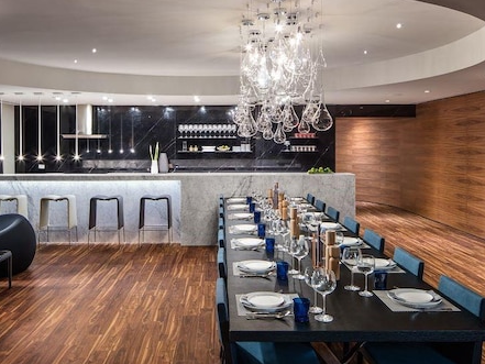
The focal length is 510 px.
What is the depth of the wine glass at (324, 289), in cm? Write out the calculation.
Opposite edges: (323, 267), (323, 322)
Physical span: about 27.6 cm
Apparent span = 322 - 267 = 55 px
Distance from the camera = focal length * physical span / apparent span = 510 * 27.6 / 55 = 255.9 cm
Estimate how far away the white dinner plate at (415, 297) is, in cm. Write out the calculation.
Opposite edges: (389, 295), (442, 300)
Physical span: about 28.8 cm
Apparent span = sqrt((442 - 389)^2 + (300 - 295)^2) = 53 px
Distance from the camera = focal length * physical span / apparent span = 510 * 28.8 / 53 = 277.1 cm
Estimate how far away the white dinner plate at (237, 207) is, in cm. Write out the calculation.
Opposite edges: (227, 207), (248, 206)
Physical span: about 27.0 cm
Apparent span = sqrt((248 - 227)^2 + (207 - 206)^2) = 21 px
Distance from the camera = focal length * physical span / apparent span = 510 * 27.0 / 21 = 655.7 cm
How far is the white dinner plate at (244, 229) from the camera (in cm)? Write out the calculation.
Opposite edges: (229, 229), (256, 229)
Physical span: about 25.4 cm
Apparent span = 256 - 229 = 27 px
Distance from the camera = focal length * physical span / apparent span = 510 * 25.4 / 27 = 479.8 cm
